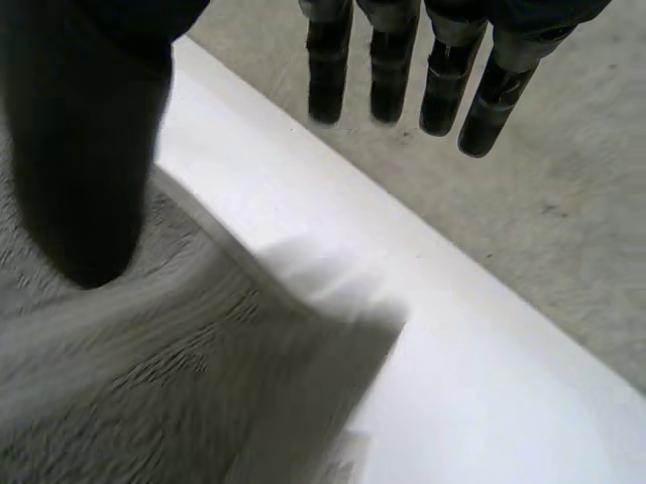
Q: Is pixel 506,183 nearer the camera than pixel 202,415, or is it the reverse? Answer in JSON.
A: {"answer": "pixel 202,415"}
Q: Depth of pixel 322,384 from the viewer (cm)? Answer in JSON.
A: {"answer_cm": 29.7}
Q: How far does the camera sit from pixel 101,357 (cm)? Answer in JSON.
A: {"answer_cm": 24.4}
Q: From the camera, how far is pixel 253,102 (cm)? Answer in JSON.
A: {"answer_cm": 57.2}
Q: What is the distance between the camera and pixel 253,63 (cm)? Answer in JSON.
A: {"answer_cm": 62.1}
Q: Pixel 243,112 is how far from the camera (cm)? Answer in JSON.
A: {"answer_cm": 53.2}
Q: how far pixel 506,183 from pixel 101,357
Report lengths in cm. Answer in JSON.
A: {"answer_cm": 46.8}
